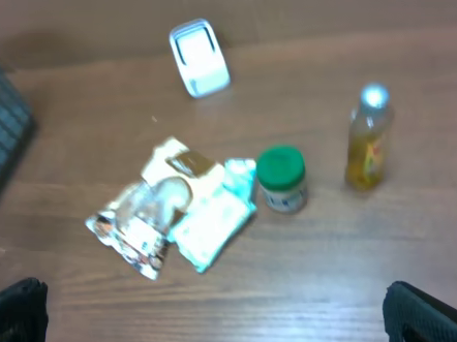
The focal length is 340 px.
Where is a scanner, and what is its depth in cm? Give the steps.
Pixel: (199, 57)
Edge pixels: (187, 23), (211, 92)
Span in the image = √((211 − 187)² + (92 − 23)²) = 73 px
True span ≈ 15.0 cm
Distance = focal length × true span ÷ span in the image = 340 × 15.0 ÷ 73 = 69.9 cm
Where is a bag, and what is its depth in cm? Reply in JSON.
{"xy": [154, 213], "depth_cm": 52.9}
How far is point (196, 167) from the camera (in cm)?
57.9
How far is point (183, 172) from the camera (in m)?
0.561
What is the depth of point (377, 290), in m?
0.411
